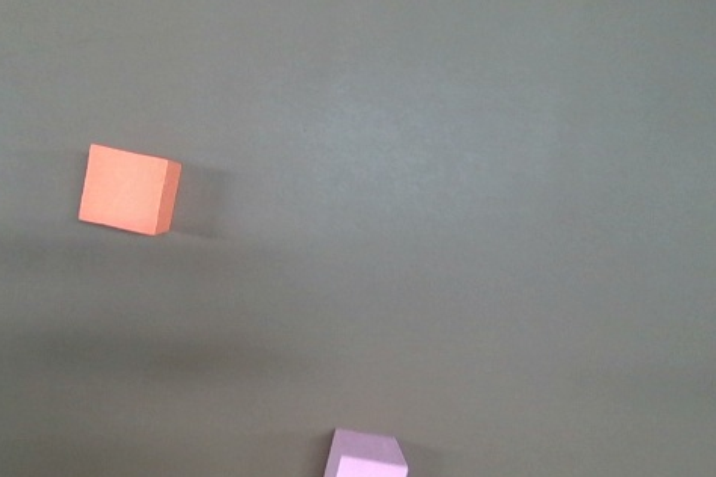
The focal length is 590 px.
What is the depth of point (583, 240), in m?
0.519
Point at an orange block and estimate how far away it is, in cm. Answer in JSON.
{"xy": [129, 192], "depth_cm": 45.6}
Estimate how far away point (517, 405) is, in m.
0.550
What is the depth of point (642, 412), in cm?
55.1
